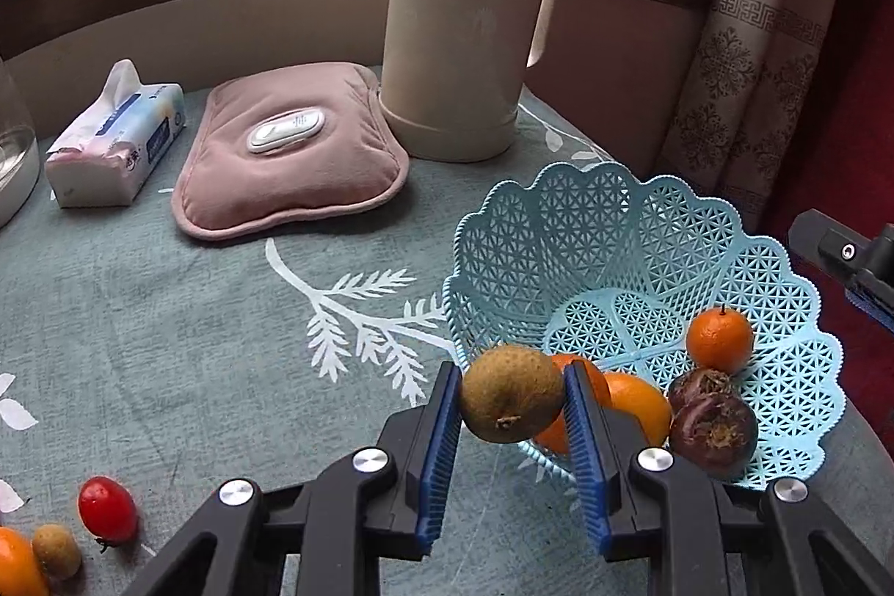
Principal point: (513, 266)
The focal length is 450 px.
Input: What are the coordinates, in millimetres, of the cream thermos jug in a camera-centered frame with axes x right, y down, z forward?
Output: [-30, -177, 286]
